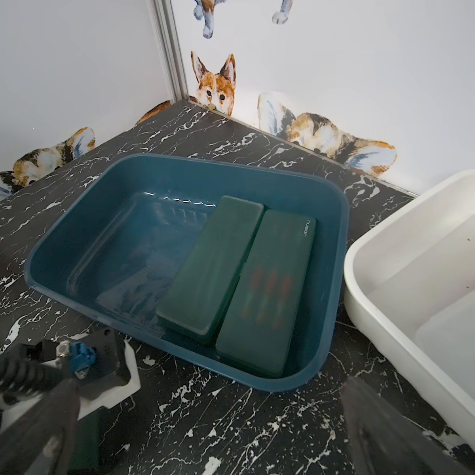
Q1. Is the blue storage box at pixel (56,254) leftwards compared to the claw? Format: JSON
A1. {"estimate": true}

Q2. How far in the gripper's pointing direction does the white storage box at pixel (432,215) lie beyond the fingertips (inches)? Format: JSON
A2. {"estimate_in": 8.5}

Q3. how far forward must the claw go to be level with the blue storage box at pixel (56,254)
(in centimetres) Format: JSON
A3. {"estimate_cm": 24.9}

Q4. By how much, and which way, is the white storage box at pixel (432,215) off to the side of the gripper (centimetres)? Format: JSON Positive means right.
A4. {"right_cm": 24.6}

